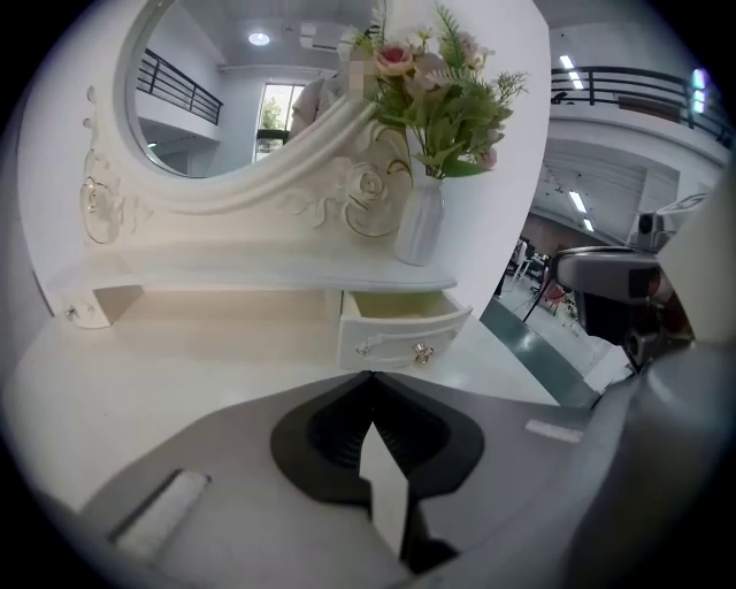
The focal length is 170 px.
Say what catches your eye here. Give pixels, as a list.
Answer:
- oval mirror [230,92]

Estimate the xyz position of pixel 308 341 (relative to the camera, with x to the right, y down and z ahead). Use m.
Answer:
(-0.079, 0.063, 0.206)

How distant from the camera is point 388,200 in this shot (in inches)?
10.39

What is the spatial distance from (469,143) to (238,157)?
334 mm

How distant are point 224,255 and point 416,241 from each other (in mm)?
257

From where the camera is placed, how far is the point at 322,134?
176mm

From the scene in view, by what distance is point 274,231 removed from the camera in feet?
0.780

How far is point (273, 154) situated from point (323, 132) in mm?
72

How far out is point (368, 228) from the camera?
0.912 ft

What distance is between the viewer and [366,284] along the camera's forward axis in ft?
0.611

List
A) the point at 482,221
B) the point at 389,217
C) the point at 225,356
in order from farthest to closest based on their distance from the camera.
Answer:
the point at 482,221 > the point at 389,217 > the point at 225,356

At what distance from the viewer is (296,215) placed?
23.7 cm

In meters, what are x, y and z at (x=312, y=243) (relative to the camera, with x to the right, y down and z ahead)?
(-0.094, -0.076, 0.262)

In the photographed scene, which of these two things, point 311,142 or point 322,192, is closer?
point 311,142

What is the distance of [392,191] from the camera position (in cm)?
25.9

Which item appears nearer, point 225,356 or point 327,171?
point 225,356

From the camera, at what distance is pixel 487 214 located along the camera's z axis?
41.4 cm

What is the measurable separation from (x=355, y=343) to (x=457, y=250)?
406 millimetres
